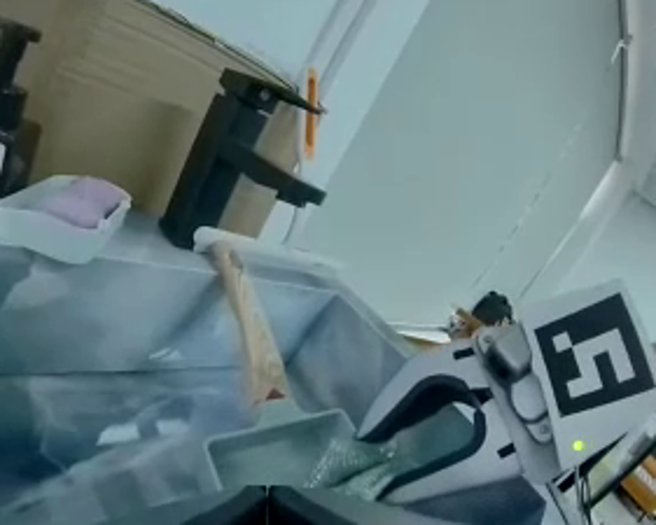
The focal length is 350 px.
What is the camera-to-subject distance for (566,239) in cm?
335.7

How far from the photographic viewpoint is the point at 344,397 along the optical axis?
43.4 centimetres

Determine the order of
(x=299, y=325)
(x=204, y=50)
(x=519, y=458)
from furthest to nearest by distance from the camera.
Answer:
(x=299, y=325)
(x=204, y=50)
(x=519, y=458)

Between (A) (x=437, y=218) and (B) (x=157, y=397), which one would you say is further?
(A) (x=437, y=218)

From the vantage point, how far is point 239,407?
1.198ft

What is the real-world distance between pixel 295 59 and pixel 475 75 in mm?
786

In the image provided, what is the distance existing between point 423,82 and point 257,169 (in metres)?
0.804

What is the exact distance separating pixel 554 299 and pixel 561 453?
3.25 inches

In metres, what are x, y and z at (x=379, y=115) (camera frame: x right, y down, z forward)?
(0.132, -0.363, 0.870)

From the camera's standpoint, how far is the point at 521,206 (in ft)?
6.205

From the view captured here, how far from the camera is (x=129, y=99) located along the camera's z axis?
12.12 inches

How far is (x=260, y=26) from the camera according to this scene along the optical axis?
38.8cm

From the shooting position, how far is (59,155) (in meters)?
0.284

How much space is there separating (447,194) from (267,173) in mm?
1141

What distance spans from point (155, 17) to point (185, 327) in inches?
12.26

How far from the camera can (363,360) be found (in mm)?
429

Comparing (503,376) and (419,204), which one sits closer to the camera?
(503,376)

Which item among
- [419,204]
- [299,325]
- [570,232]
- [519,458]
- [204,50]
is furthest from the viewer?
[570,232]

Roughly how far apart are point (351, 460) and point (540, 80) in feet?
5.136

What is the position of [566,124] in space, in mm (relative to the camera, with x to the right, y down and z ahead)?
(1229, -724, 1686)

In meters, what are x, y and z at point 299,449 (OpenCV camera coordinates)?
(-0.021, 0.164, 0.283)

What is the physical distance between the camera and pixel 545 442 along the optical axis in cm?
18.0

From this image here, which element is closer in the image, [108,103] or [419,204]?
[108,103]
